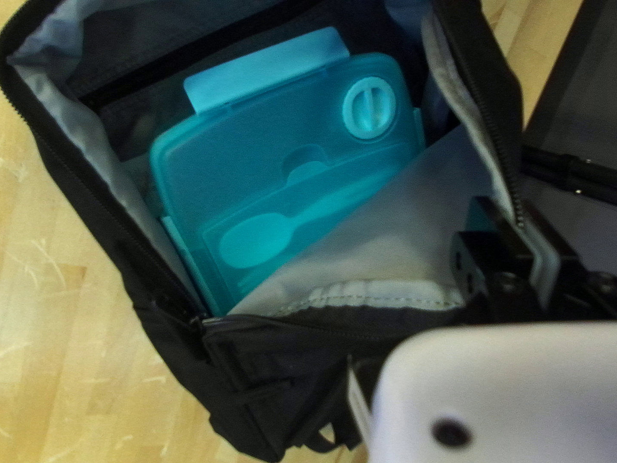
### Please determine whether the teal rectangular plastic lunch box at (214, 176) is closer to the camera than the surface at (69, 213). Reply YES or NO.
YES

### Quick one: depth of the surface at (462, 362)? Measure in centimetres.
Roughly 7 cm.

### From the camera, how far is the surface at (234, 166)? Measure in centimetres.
29 cm, roughly.

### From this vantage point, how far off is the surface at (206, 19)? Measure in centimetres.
I'd estimate 31 cm.

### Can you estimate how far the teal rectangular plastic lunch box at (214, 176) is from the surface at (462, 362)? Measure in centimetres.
That's roughly 24 cm.

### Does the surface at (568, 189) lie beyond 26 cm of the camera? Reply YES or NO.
YES

